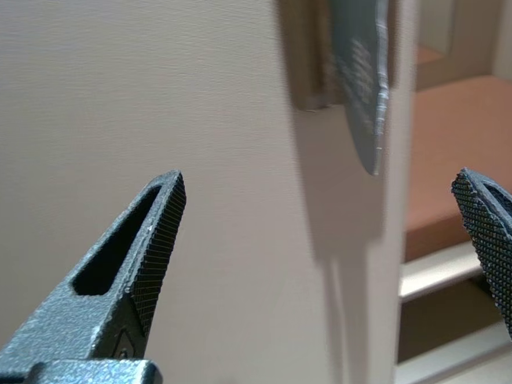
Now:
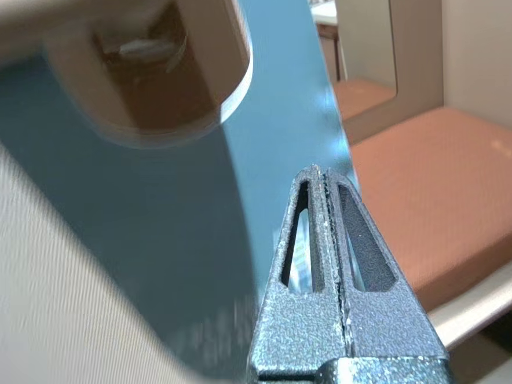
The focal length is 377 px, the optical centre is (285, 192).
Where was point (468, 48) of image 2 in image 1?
out of view
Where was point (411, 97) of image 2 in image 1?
[460, 59]
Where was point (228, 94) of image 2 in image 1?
out of view
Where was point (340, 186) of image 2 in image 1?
on the gripper
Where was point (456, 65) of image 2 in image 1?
out of view
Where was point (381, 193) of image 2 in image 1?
[418, 140]
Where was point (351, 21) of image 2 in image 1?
out of view
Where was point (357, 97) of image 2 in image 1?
hidden
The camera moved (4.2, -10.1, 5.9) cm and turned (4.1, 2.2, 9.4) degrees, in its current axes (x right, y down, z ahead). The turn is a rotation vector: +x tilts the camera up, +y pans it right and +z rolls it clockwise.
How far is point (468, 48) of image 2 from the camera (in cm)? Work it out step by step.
Same point in image 1: out of view, so can't triangulate
Depth by eye: about 86.4 cm
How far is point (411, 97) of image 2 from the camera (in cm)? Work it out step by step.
Same point in image 1: (460, 59)
Lens distortion: small
With the camera's turn undone = (460, 59) rotated by (-4.1, -2.2, -9.4) degrees = (418, 66)
Parallax in y = 66 - 97 = -31 px
Pixels from centre = 66 - 192 = -126 px
Depth = (focal length * move down - pixels from centre * move ahead) / parallax = (377 * (-10.1) - (-126) * 5.9) / (-31) = (-3807.7 - (-743.4)) / (-31) = -3064.3 / (-31) = 98.8 cm
